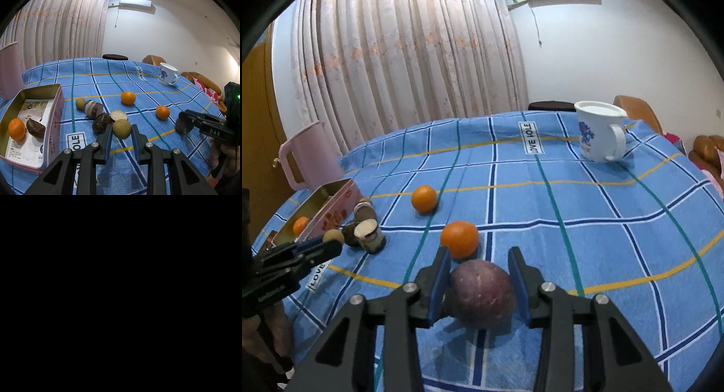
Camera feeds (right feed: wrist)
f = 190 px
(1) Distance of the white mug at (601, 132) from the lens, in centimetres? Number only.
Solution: 23.1
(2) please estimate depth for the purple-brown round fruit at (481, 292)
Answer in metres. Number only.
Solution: 0.092
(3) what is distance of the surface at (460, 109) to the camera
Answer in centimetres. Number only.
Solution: 144.5
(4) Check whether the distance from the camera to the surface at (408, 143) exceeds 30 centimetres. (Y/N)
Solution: Y
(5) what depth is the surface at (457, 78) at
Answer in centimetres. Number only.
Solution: 131.7
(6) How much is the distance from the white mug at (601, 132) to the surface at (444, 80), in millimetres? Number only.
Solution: 1410
